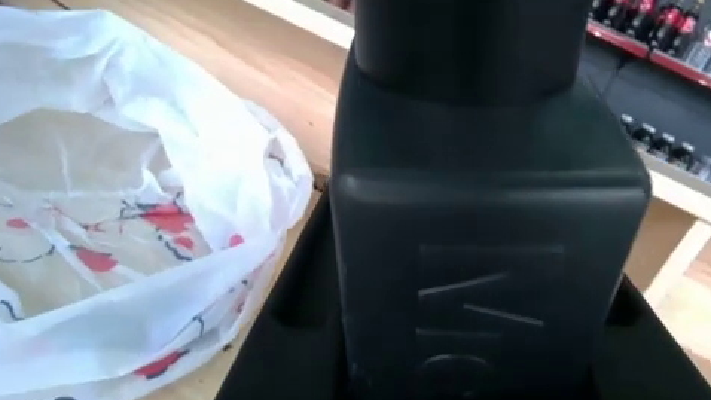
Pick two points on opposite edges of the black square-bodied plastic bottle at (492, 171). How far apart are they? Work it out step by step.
Real span ≈ 3.6 cm
Endpoints: (332, 171), (644, 171)
Apparent span = 644 - 332 = 312 px
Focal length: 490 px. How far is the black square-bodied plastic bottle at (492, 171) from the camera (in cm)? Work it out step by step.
Distance from the camera = focal length × real span / apparent span = 490 × 3.6 / 312 = 5.7 cm
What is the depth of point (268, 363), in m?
0.072
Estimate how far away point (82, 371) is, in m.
0.226
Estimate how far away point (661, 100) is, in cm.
182.4
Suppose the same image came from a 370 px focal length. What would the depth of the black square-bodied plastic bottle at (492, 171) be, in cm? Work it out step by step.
Distance from the camera = focal length × real span / apparent span = 370 × 3.6 / 312 = 4.3 cm
